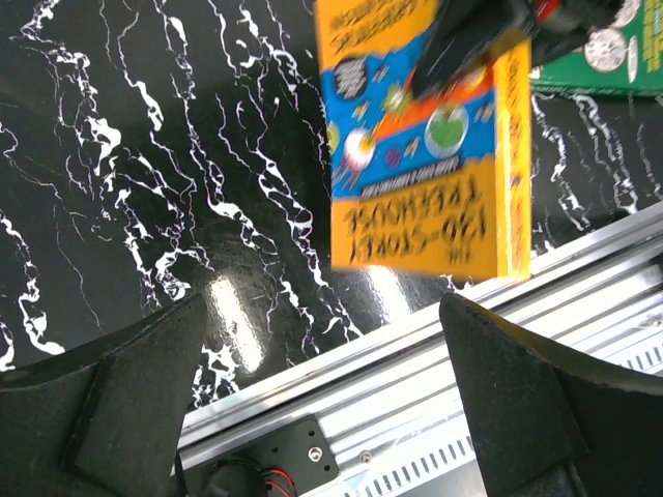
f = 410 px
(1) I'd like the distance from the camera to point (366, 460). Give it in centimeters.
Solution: 42 centimeters
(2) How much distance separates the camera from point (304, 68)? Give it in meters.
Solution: 0.41 meters
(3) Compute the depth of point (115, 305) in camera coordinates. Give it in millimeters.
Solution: 402 millimeters
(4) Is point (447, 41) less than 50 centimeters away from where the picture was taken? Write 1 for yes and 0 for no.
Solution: 1
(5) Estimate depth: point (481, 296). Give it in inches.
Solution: 17 inches
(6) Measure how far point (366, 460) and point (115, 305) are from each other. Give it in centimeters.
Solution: 30 centimeters
